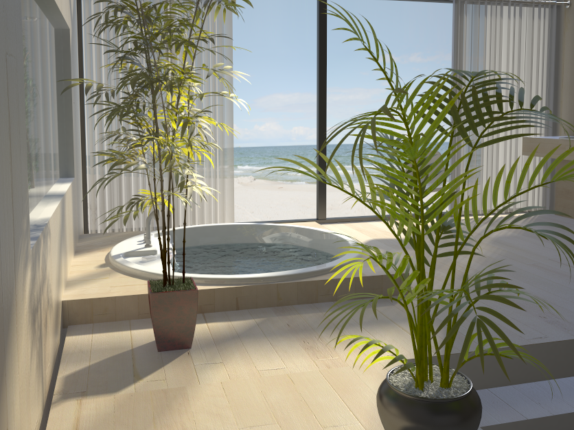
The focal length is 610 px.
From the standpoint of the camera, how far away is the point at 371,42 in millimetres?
15528

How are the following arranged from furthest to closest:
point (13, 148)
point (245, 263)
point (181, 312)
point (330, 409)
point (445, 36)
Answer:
point (445, 36)
point (245, 263)
point (181, 312)
point (330, 409)
point (13, 148)

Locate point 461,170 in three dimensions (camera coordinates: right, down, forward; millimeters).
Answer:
(1650, -425, 5757)

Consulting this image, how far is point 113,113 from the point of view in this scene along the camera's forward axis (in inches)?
92.7

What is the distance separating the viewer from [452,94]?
183cm

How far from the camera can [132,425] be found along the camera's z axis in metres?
2.04

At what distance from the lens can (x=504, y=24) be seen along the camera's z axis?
5.66 metres

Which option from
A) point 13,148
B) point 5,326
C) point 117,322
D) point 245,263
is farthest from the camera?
point 245,263

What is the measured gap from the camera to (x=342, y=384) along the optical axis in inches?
92.0

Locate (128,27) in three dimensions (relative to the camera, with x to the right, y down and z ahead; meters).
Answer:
(-0.70, -0.83, 2.62)

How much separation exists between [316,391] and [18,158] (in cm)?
131

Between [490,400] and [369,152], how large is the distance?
13705 mm

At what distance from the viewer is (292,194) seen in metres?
16.1

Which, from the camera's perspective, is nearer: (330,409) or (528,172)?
(330,409)

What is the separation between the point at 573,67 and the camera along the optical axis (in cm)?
580

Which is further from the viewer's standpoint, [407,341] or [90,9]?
[90,9]

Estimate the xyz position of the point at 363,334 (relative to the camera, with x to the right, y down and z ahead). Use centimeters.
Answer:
(35, 54, 284)

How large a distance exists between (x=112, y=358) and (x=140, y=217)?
2.54m

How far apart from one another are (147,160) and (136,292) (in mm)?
2145

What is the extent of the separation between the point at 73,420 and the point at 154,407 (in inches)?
10.4

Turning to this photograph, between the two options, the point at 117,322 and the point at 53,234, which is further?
the point at 117,322

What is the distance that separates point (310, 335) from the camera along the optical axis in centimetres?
283

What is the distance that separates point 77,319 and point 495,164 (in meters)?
4.30
